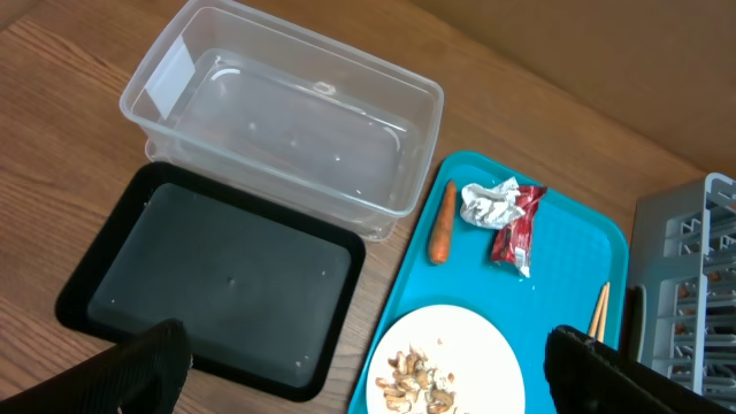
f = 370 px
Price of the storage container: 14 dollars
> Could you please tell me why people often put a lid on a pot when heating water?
A lid traps heat, so the water boils sooner.
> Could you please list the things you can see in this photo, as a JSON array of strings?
["clear plastic container", "black tray", "blue tray", "white plate", "cashew-like nuts", "carrot", "crumpled silver wrapper", "red packet", "wooden sticks", "grey rack", "wooden table"]
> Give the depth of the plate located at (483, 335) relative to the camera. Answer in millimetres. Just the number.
456
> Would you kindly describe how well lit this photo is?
Adequately lit, slightly dim
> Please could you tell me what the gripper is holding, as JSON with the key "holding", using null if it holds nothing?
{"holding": null}
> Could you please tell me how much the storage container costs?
14 dollars
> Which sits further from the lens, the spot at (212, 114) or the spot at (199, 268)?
spot at (212, 114)
